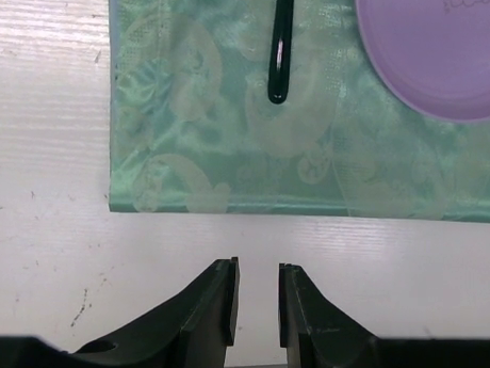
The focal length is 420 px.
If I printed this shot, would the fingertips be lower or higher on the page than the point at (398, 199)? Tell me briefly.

In the shot, the fingertips appear lower than the point at (398, 199).

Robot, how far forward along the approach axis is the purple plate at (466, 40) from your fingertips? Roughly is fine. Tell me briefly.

0.23 m more.

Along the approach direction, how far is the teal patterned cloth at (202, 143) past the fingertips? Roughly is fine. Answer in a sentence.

It's 0.16 m.

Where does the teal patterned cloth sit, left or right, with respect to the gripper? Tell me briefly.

Left, judging by the image.

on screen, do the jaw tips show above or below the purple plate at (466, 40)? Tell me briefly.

The jaw tips appear below the purple plate at (466, 40) in the image.

